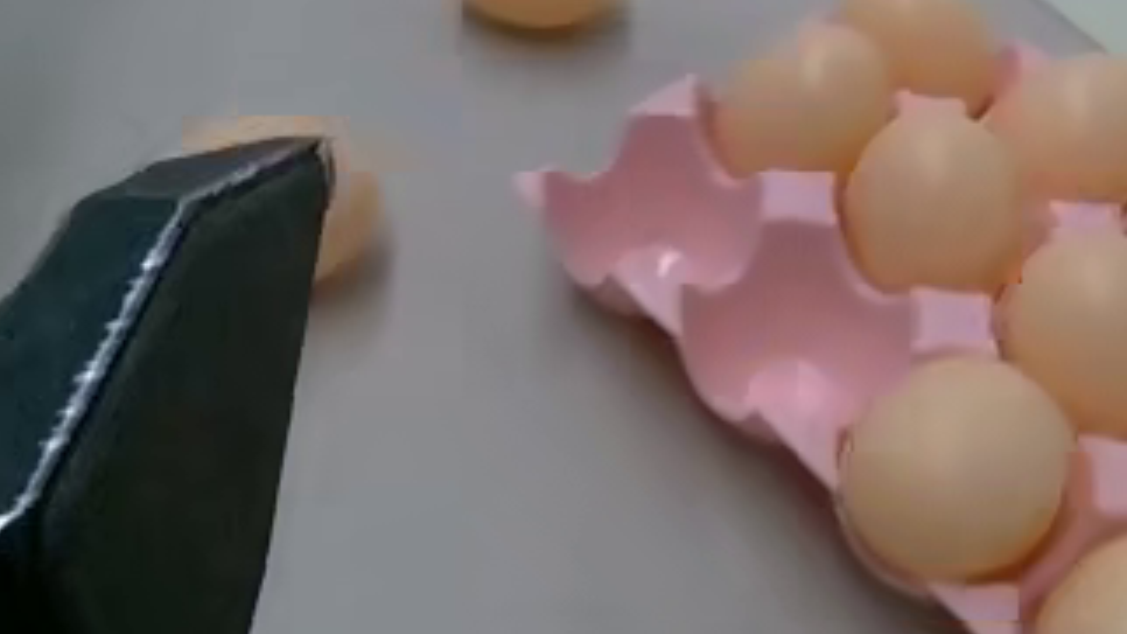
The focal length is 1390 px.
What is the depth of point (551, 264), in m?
0.33
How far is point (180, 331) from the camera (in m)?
0.07
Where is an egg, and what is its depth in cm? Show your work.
Location: (953, 464)
Opposite edges: (874, 556), (1037, 392)
Size in pixels = sqrt((1037 - 874)**2 + (556 - 392)**2) = 231 px
Physical size ~ 4.2 cm
Distance from the camera = focal length * physical size / size in pixels = 1390 * 4.2 / 231 = 25.3 cm
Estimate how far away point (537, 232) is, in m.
0.33
